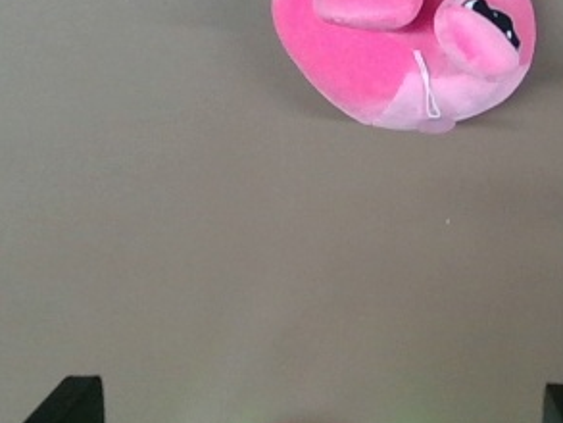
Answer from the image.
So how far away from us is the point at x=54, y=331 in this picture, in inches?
28.8 in.
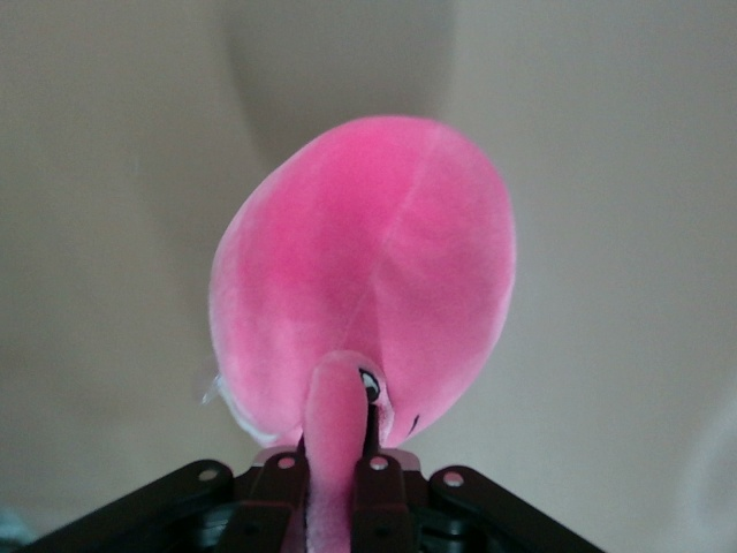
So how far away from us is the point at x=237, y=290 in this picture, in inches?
6.5 in.
